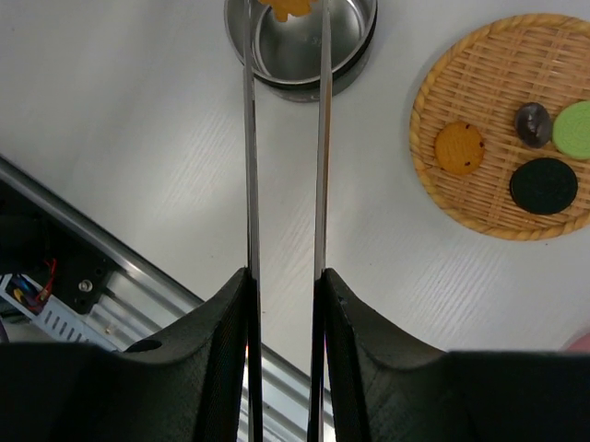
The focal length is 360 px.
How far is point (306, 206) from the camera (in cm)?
34.4
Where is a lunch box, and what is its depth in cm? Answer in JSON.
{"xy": [350, 38], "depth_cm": 32.0}
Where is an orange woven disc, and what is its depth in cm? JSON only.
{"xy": [507, 197], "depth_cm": 29.7}
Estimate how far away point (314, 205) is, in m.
0.342
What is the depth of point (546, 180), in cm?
28.2
